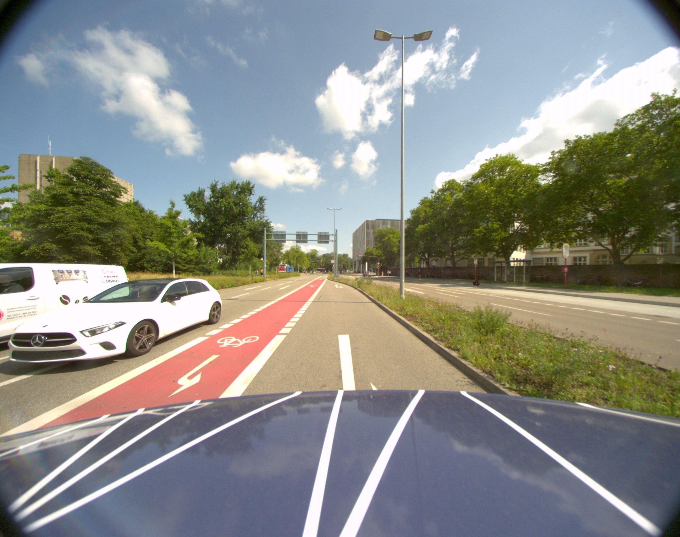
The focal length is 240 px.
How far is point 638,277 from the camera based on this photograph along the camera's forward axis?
77.1 ft

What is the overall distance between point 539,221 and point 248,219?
1793 inches

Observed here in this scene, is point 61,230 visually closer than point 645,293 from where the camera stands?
No

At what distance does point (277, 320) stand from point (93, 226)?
22.7 m

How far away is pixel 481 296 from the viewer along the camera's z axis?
52.0ft

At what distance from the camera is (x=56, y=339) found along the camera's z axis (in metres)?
3.69

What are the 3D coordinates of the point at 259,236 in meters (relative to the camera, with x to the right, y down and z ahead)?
(-17.13, -7.25, 49.93)

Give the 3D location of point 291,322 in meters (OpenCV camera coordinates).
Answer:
(-1.65, 1.68, 7.89)

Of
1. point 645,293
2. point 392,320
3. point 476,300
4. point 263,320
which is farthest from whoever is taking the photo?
point 645,293

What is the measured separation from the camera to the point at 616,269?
2482 centimetres

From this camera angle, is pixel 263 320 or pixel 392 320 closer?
pixel 392 320

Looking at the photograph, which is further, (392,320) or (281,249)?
(281,249)

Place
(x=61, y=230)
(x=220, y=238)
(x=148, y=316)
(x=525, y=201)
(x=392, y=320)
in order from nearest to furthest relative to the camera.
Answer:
(x=148, y=316)
(x=392, y=320)
(x=61, y=230)
(x=525, y=201)
(x=220, y=238)

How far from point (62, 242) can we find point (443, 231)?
141 feet

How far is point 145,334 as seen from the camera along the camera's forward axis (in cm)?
466

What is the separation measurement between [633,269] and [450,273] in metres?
22.7

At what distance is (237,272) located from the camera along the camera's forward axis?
4013 centimetres

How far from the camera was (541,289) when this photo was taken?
19.3 metres

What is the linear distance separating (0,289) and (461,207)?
4109cm

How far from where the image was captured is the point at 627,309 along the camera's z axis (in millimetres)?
11046

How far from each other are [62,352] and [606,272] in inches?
1540

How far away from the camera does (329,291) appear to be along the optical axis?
61.7 feet

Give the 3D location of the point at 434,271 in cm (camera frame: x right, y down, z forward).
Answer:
(1926, 5, 4957)
